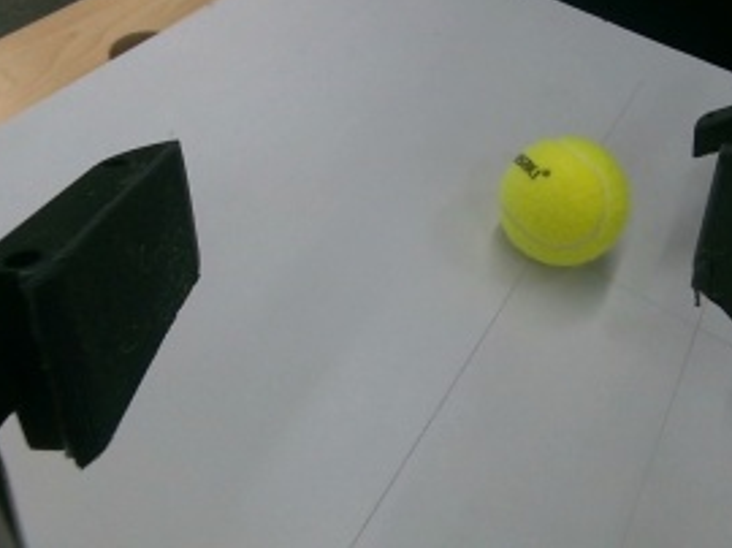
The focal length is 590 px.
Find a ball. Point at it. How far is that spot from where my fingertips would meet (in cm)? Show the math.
Where the fingertips would meet: at (434, 196), depth ≈ 10.8 cm
Ball: at (565, 199), depth ≈ 28.1 cm
Ahead = object depth - fingertip depth = 28.1 - 10.8 = 17.3 cm
Right of the fingertips ≈ 7.0 cm
Down from the fingertips ≈ -0.6 cm
Total distance = √(ahead² + right² + down²) = √(17.3² + 7.0² + (-0.6)²) = 18.7 cm
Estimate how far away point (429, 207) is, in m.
0.343
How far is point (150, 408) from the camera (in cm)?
25.2
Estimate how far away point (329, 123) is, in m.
0.376
